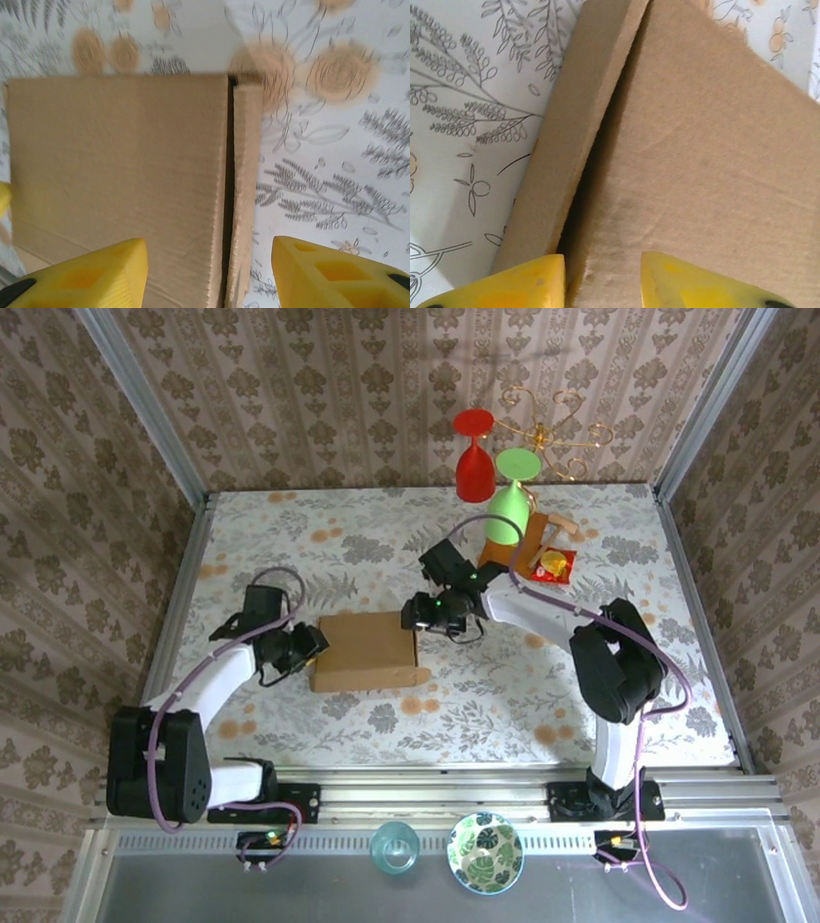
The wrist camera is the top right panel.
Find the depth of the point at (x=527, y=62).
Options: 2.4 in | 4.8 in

4.8 in

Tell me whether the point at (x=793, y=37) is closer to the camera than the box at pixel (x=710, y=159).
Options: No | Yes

No

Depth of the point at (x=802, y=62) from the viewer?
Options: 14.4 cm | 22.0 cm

22.0 cm

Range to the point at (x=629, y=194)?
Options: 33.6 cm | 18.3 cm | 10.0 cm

10.0 cm

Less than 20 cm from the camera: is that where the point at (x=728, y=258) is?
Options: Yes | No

Yes

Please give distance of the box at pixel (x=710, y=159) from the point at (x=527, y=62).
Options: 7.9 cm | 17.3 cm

7.9 cm

